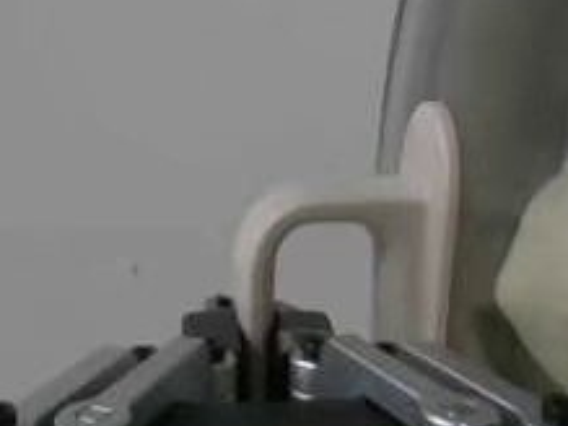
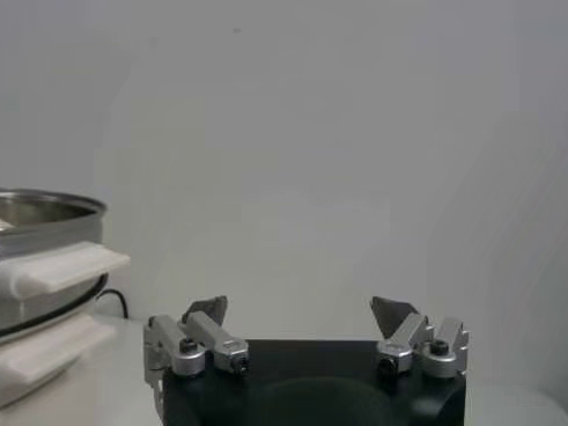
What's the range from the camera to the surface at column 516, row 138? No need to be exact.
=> 0.48 m
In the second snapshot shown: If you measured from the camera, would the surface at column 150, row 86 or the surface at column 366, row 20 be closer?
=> the surface at column 366, row 20
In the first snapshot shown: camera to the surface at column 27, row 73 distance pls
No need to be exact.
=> 0.47 m
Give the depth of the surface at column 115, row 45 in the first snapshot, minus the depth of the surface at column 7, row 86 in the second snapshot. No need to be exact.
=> -0.17 m
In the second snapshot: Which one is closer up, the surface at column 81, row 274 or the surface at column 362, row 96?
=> the surface at column 81, row 274
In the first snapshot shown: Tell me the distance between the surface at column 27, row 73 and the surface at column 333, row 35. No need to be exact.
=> 0.17 m
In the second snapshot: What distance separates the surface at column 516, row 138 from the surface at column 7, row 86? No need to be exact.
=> 0.79 m
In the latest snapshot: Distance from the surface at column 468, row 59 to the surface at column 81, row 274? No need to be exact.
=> 0.50 m
